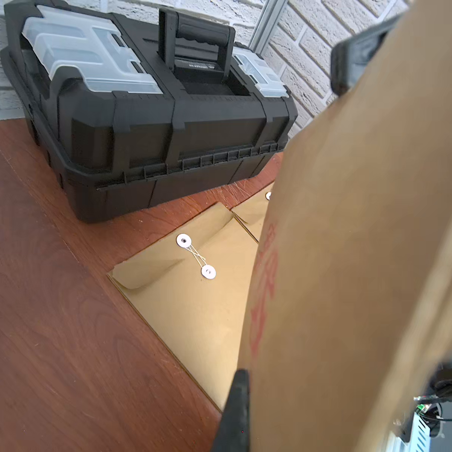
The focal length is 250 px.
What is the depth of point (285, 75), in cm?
70.1
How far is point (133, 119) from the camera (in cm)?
26.9
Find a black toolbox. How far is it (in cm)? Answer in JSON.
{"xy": [160, 116], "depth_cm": 29.0}
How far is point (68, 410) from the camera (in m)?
0.258
